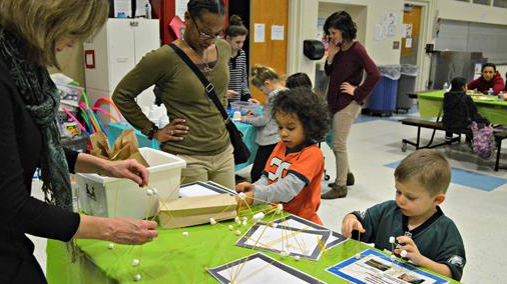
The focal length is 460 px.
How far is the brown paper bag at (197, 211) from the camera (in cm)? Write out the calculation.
Edges: (157, 215), (237, 206)
Physical size ≈ 30.1 cm
Apparent size = √((237 − 157)² + (215 − 206)²) = 81 px
Distance from the camera = focal length × physical size / apparent size = 460 × 30.1 / 81 = 170.9 cm
